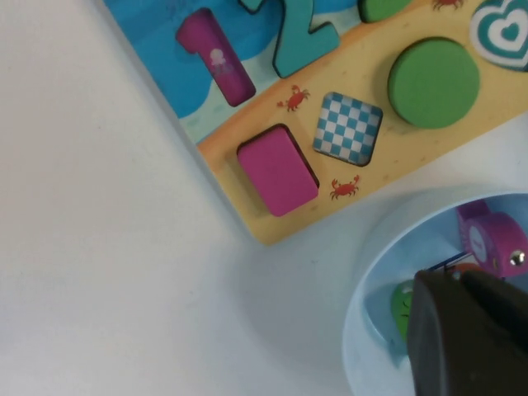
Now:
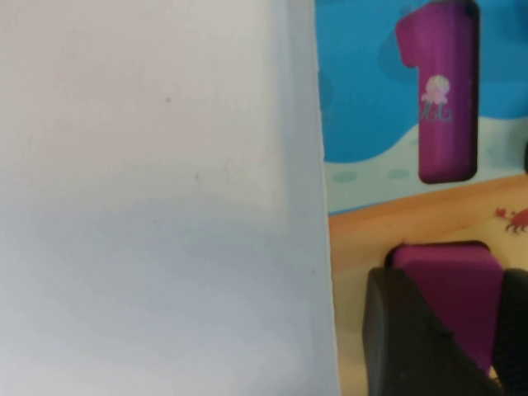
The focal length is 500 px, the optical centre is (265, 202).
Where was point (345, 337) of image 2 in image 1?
[240, 205]
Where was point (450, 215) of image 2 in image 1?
[255, 117]
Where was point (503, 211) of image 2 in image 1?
[281, 103]
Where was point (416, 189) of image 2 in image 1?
[231, 111]
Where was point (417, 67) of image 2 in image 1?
[196, 52]
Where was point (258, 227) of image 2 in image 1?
[170, 168]
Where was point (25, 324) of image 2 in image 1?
[81, 272]
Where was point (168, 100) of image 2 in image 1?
[91, 123]
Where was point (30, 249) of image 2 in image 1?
[64, 231]
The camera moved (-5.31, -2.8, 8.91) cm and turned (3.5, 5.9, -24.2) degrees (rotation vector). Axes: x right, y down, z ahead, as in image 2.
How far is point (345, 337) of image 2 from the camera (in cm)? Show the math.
Same point in image 1: (240, 205)
Lens distortion: small
With the camera's turn undone = (240, 205) rotated by (-3.5, -5.9, 24.2) degrees = (184, 213)
Parallax in x = 184 - 345 = -161 px
Pixels from centre = 184 - 265 = -81 px
Depth = (focal length · move right - pixels from centre · move ahead) / parallax = (500 · (-5.31) - (-81) · 8.91) / (-161) = (-2655 - (-721.71)) / (-161) = -1933.29 / (-161) = 12.0 cm
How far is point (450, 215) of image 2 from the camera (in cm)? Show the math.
Same point in image 1: (255, 117)
Lens distortion: small
With the camera's turn undone = (255, 117) rotated by (-3.5, -5.9, 24.2) degrees = (234, 140)
Parallax in x = 234 - 450 = -216 px
Pixels from centre = 234 - 265 = -31 px
Depth = (focal length · move right - pixels from centre · move ahead) / parallax = (500 · (-5.31) - (-31) · 8.91) / (-216) = (-2655 - (-276.21)) / (-216) = -2378.79 / (-216) = 11.0 cm
